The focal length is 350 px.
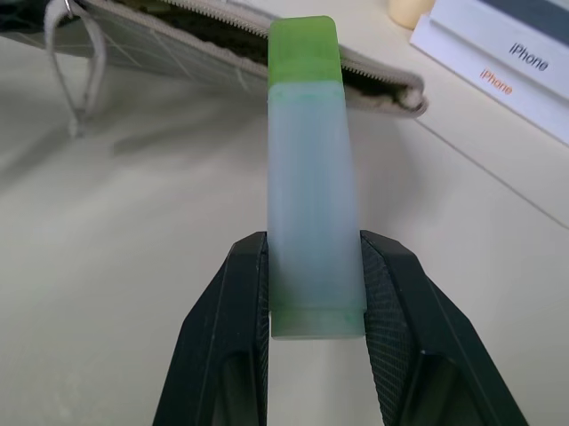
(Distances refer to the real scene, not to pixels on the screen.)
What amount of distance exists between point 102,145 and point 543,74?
1.031ft

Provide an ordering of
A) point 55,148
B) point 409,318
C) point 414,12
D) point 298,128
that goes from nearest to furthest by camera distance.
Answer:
point 409,318, point 298,128, point 55,148, point 414,12

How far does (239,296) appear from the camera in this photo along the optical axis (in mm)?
66

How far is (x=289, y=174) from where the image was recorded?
9.4cm

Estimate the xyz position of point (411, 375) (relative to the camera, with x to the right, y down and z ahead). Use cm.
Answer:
(2.3, 2.8, 6.0)

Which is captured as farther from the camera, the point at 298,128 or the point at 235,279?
the point at 298,128

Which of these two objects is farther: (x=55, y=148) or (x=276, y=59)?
(x=55, y=148)

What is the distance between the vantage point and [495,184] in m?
0.239

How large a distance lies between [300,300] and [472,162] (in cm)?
22.2

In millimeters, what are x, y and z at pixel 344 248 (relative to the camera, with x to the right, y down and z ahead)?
(16, 8, 85)

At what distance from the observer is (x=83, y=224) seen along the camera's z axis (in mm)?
176

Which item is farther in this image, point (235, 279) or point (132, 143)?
point (132, 143)

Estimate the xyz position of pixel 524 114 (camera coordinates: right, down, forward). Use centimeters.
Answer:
(20.3, -8.2, 28.7)

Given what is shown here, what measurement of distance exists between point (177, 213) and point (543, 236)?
222mm

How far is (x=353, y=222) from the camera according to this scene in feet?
0.289

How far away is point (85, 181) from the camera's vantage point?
191 millimetres

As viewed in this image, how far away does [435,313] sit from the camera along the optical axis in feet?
0.205

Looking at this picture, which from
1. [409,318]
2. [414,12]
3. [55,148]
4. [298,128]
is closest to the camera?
[409,318]

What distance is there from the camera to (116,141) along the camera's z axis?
20.8 centimetres

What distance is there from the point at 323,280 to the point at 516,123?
28.9 cm

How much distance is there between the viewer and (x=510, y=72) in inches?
10.87

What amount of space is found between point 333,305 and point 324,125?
0.163ft

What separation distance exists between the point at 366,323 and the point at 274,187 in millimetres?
41
